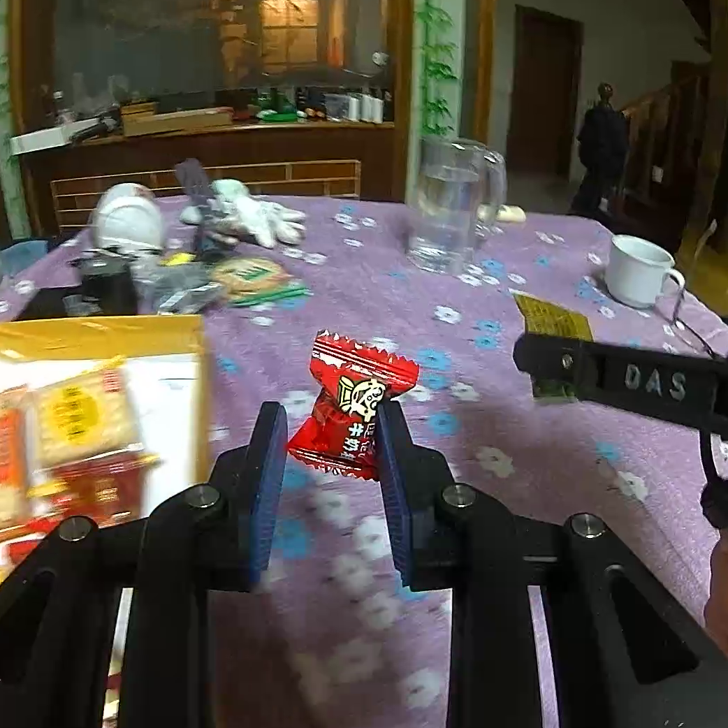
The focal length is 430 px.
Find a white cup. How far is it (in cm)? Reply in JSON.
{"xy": [638, 268], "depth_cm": 39.8}
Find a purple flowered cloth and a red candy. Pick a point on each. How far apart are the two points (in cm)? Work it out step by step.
Purple flowered cloth: pixel (332, 659), depth ≈ 13.6 cm
Red candy: pixel (355, 375), depth ≈ 11.8 cm
Gap in the image plane ≈ 13.1 cm
Depth gap = 13.6 - 11.8 = 1.8 cm
Straight-line distance = √(gap in the image plane² + depth gap²) = √(13.1² + 1.8²) = 13.2 cm
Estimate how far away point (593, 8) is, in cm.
343.0
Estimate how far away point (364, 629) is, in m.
0.152
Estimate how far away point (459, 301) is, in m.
0.431
